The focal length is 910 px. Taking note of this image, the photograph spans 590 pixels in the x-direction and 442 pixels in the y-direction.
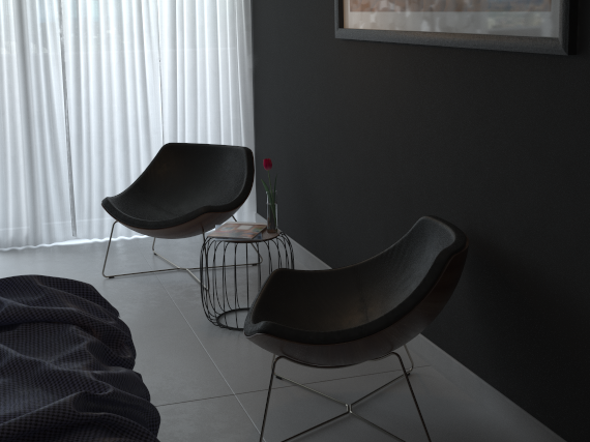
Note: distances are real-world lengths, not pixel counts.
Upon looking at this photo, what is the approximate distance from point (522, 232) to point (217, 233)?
1642 millimetres

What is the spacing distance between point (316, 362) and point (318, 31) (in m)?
2.26

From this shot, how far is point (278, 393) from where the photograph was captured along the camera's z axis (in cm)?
362

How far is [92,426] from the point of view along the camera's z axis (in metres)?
2.18

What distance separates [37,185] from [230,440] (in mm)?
3107

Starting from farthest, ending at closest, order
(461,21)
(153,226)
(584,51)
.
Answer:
(153,226)
(461,21)
(584,51)

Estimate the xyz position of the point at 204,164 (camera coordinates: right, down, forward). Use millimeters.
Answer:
(-547, -345, 5505)

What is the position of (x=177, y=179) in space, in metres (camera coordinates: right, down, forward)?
(-0.71, -0.25, 5.50)

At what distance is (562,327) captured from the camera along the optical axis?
295cm

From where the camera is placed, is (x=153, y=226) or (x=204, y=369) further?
(x=153, y=226)

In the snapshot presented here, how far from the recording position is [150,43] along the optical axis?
5.82 meters

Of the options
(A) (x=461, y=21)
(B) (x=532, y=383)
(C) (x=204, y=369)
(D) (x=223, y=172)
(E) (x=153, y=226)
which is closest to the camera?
(B) (x=532, y=383)

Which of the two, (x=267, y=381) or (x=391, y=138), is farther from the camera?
(x=391, y=138)

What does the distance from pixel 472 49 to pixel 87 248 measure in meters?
3.28

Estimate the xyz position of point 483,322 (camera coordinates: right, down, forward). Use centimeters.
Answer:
(70, 38, 343)

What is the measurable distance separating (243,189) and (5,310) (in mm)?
2543

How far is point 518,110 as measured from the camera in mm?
3069

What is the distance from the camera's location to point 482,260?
11.1 feet

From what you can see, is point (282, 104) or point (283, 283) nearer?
point (283, 283)

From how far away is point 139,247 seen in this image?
5824mm

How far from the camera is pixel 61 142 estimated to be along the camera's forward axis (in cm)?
580

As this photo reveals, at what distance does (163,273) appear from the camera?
207 inches

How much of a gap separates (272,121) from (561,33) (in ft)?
10.4
